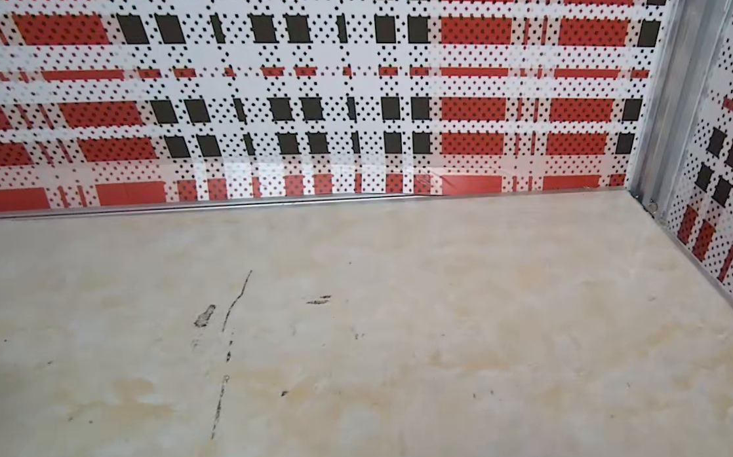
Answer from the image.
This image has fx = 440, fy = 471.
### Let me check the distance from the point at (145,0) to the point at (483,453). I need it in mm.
438 mm

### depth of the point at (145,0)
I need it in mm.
445 mm

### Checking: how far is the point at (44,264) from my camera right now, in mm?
458 mm

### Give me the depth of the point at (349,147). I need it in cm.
49.3 cm

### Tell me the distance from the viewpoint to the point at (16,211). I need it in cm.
53.3 cm

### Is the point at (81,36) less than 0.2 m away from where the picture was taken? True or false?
false

